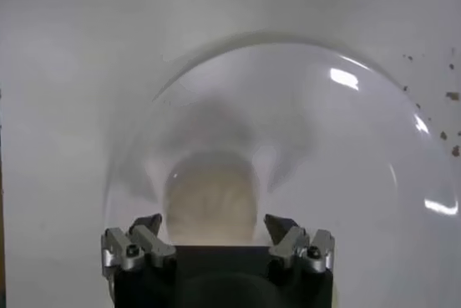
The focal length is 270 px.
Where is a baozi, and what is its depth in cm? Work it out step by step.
Pixel: (210, 201)
Endpoints: (165, 198), (256, 198)
Size in the image = 256 - 165 = 91 px
Actual size ≈ 8.4 cm
Distance from the camera = focal length * actual size / size in the image = 270 * 8.4 / 91 = 24.9 cm
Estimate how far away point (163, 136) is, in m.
0.25
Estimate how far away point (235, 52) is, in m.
0.25
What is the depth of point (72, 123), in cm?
24.9
